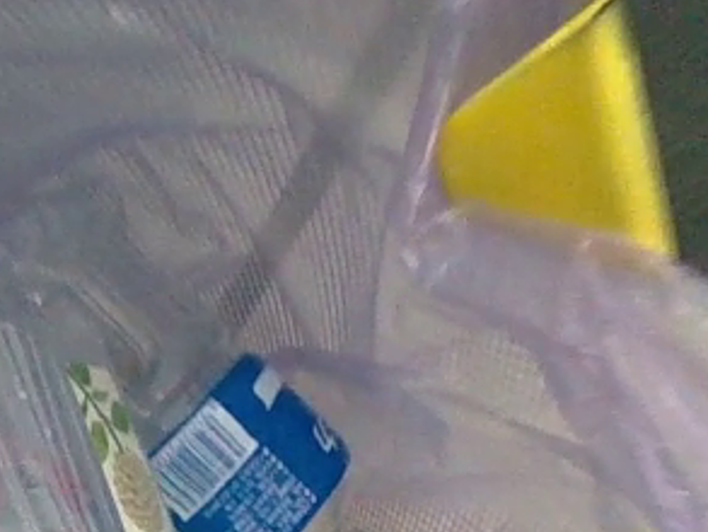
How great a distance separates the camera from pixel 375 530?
0.921 ft

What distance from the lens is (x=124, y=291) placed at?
10.60 inches

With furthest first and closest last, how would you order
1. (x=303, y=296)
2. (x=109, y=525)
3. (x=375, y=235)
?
(x=303, y=296) > (x=375, y=235) > (x=109, y=525)

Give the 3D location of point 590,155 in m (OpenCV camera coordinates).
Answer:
(0.030, -0.014, 0.124)

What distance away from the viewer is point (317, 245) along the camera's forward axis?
262 mm

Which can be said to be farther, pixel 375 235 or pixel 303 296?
pixel 303 296

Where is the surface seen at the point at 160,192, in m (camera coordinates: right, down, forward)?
(-0.054, -0.020, 0.261)

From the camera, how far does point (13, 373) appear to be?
0.724 feet

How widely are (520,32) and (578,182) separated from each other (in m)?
0.07

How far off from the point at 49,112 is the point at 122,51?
0.03 m

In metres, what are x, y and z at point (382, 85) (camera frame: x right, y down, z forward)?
(0.006, -0.040, 0.219)

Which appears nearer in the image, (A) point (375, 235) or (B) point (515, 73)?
(B) point (515, 73)

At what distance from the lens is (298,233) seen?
262 mm

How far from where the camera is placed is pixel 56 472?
0.21 meters

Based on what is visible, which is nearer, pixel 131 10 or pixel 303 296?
pixel 131 10

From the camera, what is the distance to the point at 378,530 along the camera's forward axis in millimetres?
280

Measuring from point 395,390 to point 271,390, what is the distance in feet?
0.12

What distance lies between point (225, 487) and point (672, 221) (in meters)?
0.17

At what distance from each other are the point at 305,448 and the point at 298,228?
63 mm

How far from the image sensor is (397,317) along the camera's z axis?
25.3 cm

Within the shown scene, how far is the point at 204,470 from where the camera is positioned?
256 millimetres

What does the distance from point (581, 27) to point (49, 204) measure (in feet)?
0.57

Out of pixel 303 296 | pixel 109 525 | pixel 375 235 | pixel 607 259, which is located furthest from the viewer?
pixel 303 296
